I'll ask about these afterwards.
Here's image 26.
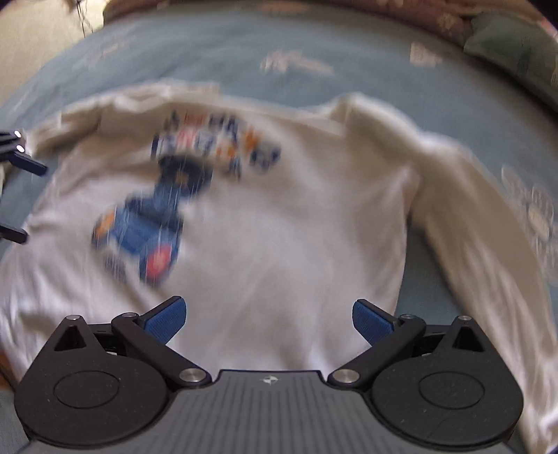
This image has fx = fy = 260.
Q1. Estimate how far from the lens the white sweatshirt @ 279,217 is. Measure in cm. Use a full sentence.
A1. From the lens, the white sweatshirt @ 279,217 is about 20.4 centimetres away.

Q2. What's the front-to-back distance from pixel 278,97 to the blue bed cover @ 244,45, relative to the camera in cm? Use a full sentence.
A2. Measured from the camera, the blue bed cover @ 244,45 sits behind pixel 278,97 by 8.2 centimetres.

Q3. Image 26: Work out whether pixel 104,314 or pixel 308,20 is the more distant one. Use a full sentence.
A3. Of pixel 104,314 and pixel 308,20, the more distant from the viewpoint is pixel 308,20.

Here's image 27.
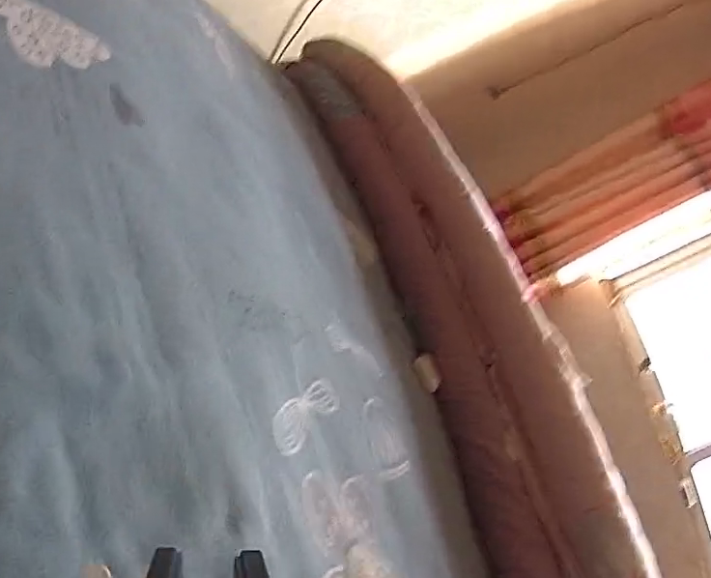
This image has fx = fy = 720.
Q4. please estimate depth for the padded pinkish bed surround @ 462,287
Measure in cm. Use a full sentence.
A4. The padded pinkish bed surround @ 462,287 sits 104.7 centimetres from the camera.

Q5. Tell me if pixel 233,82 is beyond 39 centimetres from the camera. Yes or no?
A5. Yes

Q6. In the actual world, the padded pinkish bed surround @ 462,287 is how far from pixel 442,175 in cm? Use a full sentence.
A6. The actual distance between the padded pinkish bed surround @ 462,287 and pixel 442,175 is close to 18.8 centimetres.

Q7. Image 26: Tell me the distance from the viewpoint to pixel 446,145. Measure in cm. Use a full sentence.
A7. Relative to the camera, pixel 446,145 sits at a depth of 18.8 centimetres.

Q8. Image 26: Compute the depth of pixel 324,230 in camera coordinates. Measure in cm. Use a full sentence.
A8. By my estimate, pixel 324,230 is 19.6 centimetres from the camera.

